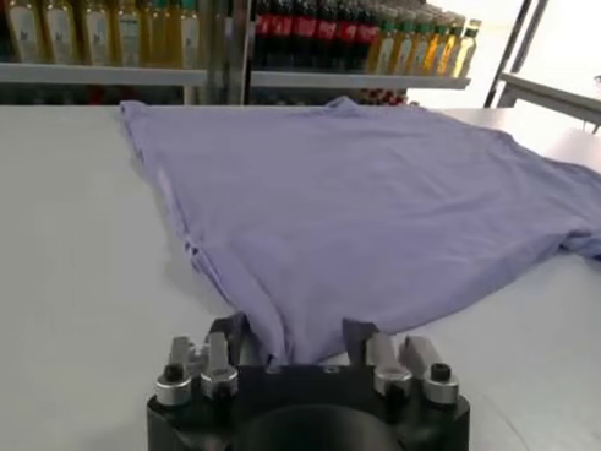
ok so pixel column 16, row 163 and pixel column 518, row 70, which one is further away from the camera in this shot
Pixel column 518, row 70 lies farther out.

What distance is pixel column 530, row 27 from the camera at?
I'd say 240.5 cm.

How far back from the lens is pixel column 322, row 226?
I'd say 34.5 cm.

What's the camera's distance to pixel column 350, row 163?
I'd estimate 47.4 cm.

